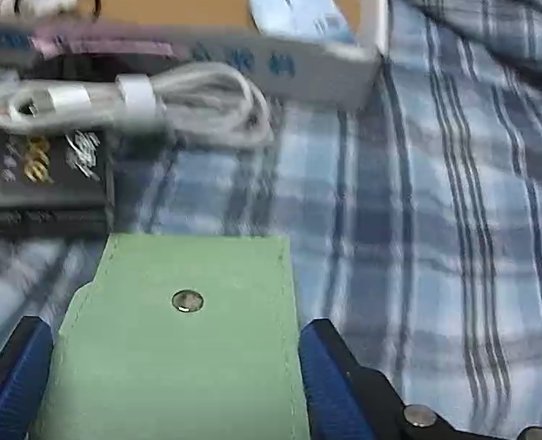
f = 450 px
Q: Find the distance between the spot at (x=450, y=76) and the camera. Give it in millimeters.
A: 244 mm
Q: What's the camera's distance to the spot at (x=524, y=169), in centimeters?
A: 21.1 cm
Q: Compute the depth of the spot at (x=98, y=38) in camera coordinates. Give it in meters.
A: 0.193 m
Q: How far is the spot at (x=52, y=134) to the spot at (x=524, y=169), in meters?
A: 0.226 m
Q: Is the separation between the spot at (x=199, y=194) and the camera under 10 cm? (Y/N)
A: N
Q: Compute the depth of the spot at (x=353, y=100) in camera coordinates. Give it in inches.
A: 8.2 in
